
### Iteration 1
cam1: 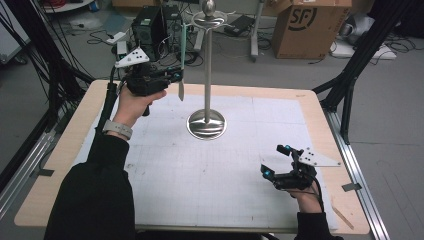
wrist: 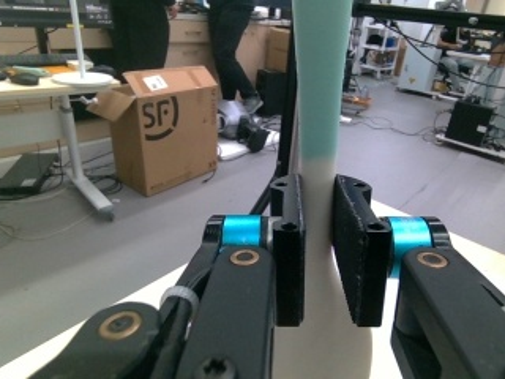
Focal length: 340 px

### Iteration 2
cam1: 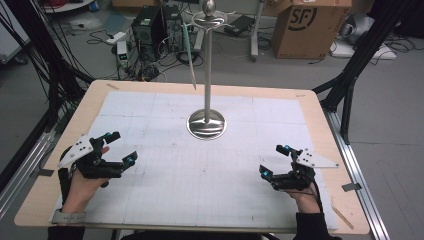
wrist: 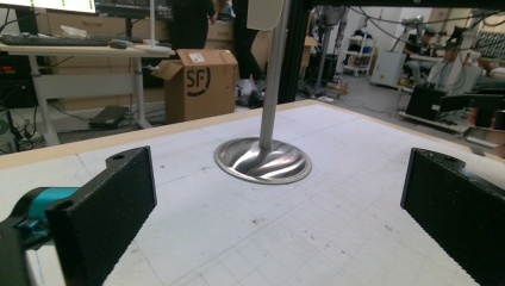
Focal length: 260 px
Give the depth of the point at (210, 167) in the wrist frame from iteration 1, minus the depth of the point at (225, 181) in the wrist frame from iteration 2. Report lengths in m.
1.85
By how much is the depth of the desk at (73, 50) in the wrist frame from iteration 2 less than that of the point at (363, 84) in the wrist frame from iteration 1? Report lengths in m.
3.81
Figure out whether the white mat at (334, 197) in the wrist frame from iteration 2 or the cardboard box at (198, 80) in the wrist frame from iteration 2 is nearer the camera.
white mat
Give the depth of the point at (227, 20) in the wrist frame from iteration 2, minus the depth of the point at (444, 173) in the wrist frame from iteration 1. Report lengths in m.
0.55
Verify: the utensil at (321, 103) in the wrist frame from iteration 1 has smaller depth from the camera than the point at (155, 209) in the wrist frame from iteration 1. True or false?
True.
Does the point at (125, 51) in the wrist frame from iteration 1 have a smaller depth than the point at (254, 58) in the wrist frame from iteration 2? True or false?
True.
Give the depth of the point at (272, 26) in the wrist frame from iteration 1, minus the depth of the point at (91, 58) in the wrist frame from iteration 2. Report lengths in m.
1.22
